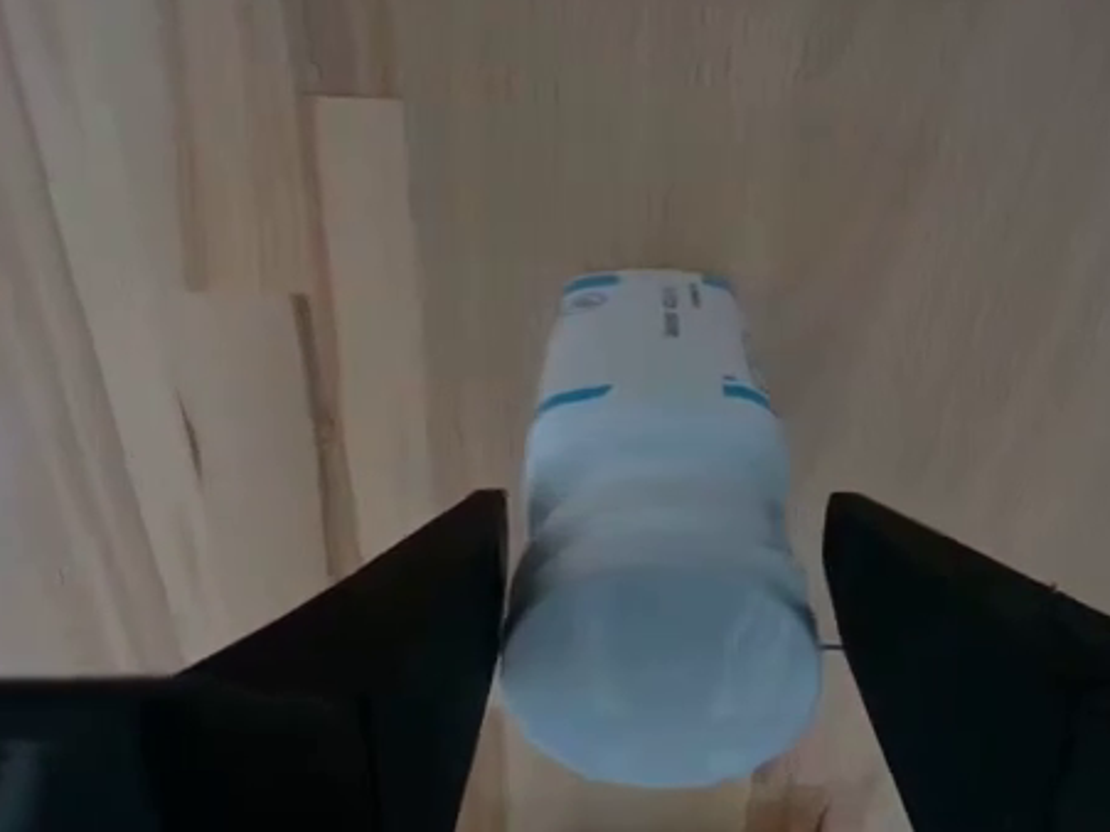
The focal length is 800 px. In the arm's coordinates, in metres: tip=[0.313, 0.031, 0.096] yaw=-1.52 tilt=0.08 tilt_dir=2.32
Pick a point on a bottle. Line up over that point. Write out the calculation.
Bottle: pixel (653, 550)
Going straight down, the gripper lands at: (682, 535)
Error right in the picture ≈ -0.005 m
Error up in the picture ≈ 0.009 m
Picture right, in the arm's axes = (cos(yaw), sin(yaw)) = (cos(-1.52), sin(-1.52)) = (0.051, -0.999)
Picture up, in the arm's axes = (-sin(yaw), cos(yaw)) = (0.999, 0.051)
Move = error right × picture right + error up × picture up = -0.005 × (0.051, -0.999) + 0.009 × (0.999, 0.051) = (0.009, 0.005) m
New position = tip + move = (0.313, 0.031) + (0.009, 0.005) = (0.322, 0.036) m
Distance to move = √(0.009² + 0.005²) = 0.010 m
Lined up before moving (within 0.02 m)? 0.010 < 0.02, so yes
